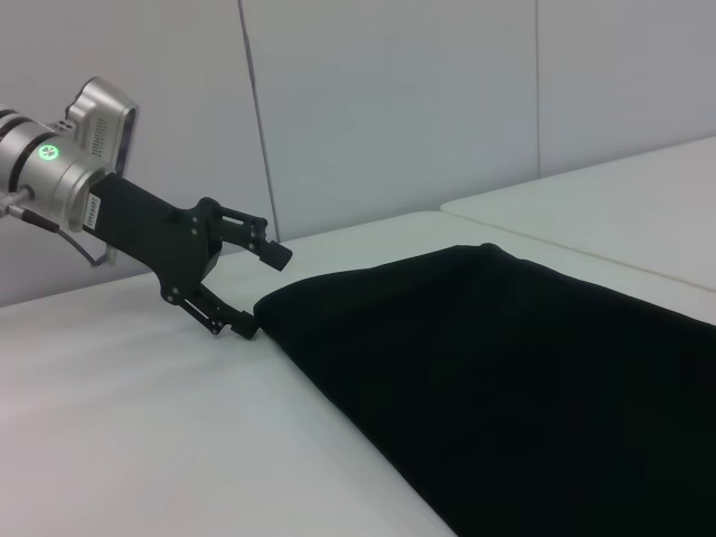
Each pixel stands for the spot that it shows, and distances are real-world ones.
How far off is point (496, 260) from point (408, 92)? 0.310m.
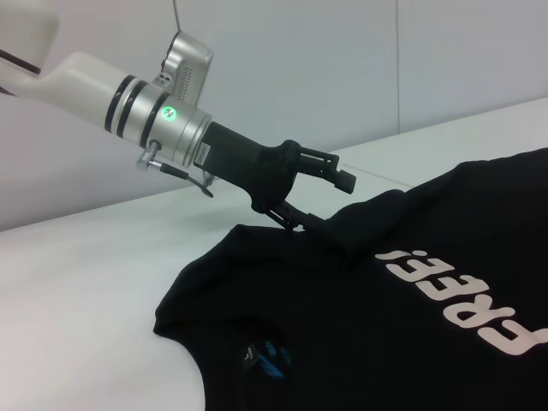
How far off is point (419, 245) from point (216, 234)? 0.230m.
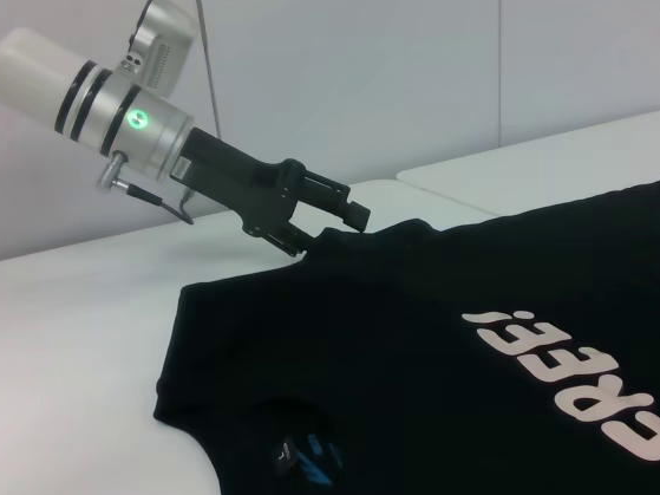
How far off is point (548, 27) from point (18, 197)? 0.676m.
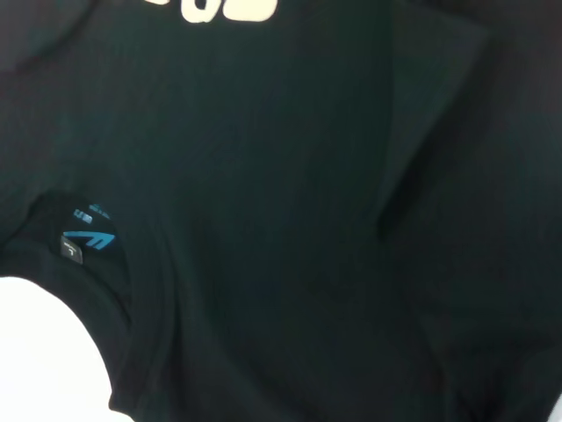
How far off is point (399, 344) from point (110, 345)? 0.163m.
